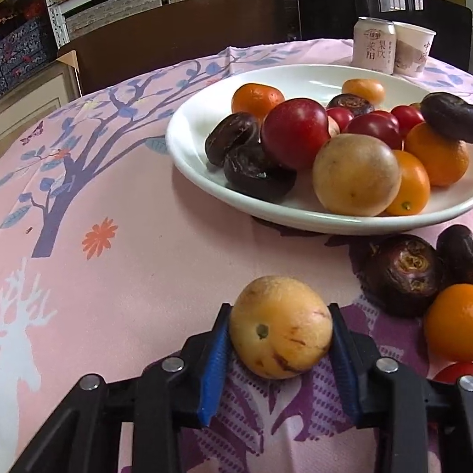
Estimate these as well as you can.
Centring the paper cup horizontally in the photo means moving it to the left.
Which way the paper cup moves to reach the tan fruit at pixel <278, 320>, left or right in the image: left.
If the pink cloth at pixel <87, 260> were picked up and set down at the tan fruit at pixel <278, 320>, it would have traveled across the image to the right.
